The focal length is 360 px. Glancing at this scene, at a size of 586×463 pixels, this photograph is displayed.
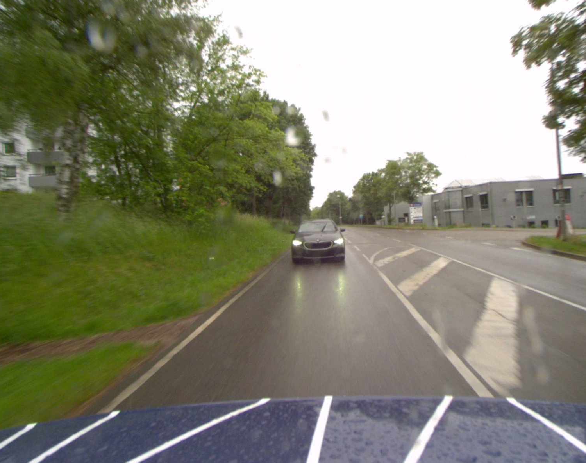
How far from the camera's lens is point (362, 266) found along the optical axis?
1118cm

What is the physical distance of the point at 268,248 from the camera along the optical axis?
62.6ft

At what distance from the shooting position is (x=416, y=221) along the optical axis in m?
37.5

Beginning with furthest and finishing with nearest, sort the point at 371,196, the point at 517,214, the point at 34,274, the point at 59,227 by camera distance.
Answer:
the point at 371,196
the point at 517,214
the point at 59,227
the point at 34,274

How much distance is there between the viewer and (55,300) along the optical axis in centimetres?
701

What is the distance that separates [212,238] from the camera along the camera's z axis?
17877 millimetres

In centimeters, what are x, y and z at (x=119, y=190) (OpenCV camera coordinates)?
(-920, -224, 2024)

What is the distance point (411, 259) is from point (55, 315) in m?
9.74

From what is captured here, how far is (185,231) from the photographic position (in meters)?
15.2

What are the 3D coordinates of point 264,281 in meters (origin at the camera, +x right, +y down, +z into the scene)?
(-0.71, 1.35, 9.81)

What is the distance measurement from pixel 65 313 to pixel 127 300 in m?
1.43

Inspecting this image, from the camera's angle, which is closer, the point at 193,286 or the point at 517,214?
the point at 193,286

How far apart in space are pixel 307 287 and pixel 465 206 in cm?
4420

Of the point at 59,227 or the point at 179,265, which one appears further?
the point at 179,265

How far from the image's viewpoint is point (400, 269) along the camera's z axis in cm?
1008

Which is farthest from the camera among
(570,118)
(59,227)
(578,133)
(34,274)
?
(570,118)

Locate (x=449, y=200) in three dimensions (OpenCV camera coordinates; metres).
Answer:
(21.96, -4.35, 47.14)

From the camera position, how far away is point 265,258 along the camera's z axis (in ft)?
46.9

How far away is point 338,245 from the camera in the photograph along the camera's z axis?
40.1 ft

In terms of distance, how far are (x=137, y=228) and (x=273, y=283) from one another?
5.93 metres

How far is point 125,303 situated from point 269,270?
4.99 metres

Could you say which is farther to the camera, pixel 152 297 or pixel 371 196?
pixel 371 196

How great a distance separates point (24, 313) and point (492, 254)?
12.8 meters
